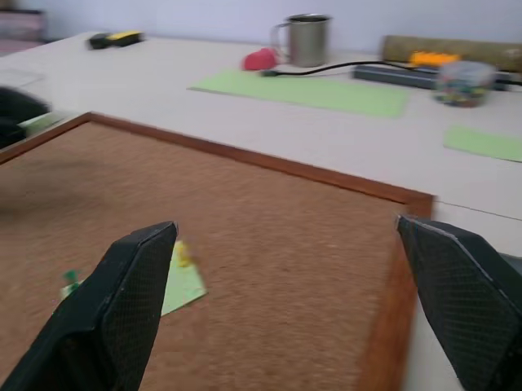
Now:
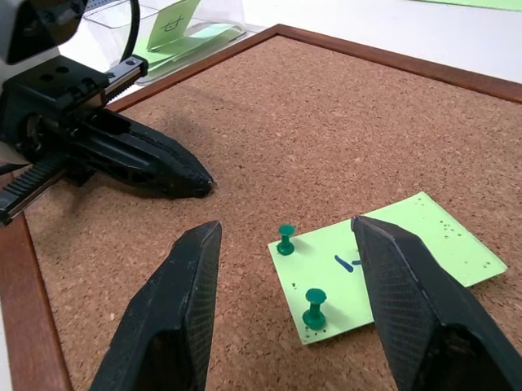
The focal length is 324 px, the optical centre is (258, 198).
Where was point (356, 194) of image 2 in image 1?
hidden
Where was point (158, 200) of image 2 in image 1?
out of view
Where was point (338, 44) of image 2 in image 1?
[138, 127]
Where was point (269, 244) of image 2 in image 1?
[61, 289]
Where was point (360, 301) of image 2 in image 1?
hidden
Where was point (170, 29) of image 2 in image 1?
out of view
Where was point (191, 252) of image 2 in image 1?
on the gripper
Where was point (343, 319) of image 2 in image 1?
hidden
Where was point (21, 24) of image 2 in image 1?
out of view
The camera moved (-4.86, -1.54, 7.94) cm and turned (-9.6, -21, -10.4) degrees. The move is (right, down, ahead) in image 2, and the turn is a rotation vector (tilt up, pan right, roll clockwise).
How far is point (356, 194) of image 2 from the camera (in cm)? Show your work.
Match in image 1: hidden, so can't triangulate
Depth ≈ 15.8 cm
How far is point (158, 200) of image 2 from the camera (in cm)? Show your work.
Match in image 1: out of view, so can't triangulate
Depth ≈ 17.7 cm
